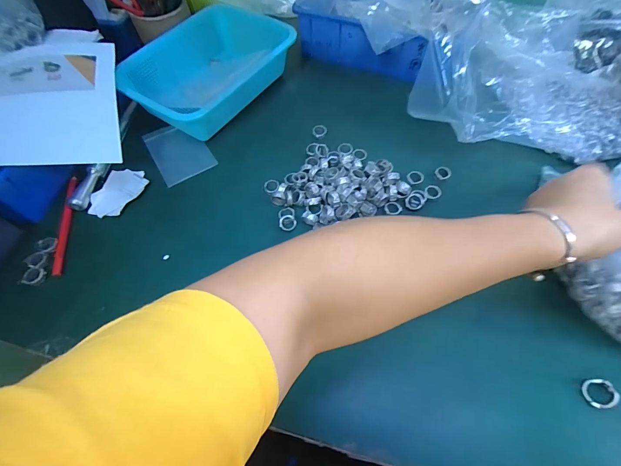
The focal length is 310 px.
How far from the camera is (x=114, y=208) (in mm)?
422

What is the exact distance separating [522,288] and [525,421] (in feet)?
0.447

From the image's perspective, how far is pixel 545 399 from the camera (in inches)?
12.40

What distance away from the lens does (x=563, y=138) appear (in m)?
0.434

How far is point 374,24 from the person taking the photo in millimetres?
445

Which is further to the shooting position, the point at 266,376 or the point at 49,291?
the point at 49,291

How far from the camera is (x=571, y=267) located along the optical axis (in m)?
0.322

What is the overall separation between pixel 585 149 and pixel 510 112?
0.115 m

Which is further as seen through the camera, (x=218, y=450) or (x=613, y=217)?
(x=613, y=217)

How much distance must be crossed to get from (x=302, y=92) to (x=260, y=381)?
51.6cm

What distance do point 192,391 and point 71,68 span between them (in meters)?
0.501

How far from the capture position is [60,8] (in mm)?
447

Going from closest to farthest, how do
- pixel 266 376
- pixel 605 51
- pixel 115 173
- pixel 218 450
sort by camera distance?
pixel 218 450 < pixel 266 376 < pixel 115 173 < pixel 605 51

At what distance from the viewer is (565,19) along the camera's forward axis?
0.462 metres

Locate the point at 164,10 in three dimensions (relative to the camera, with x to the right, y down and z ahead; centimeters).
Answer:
(-23.6, -35.9, 49.9)

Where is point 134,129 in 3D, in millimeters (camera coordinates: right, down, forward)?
(-280, -164, 494)

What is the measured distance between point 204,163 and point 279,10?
0.956 ft

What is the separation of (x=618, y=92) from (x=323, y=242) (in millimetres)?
542

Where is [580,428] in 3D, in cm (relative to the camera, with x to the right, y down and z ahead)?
(26.1, 18.9, 30.0)

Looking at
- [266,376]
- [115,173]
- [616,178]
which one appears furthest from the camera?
[115,173]

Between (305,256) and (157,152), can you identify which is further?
(157,152)

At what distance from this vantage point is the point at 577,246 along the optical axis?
0.221m

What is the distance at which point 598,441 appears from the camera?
11.57 inches
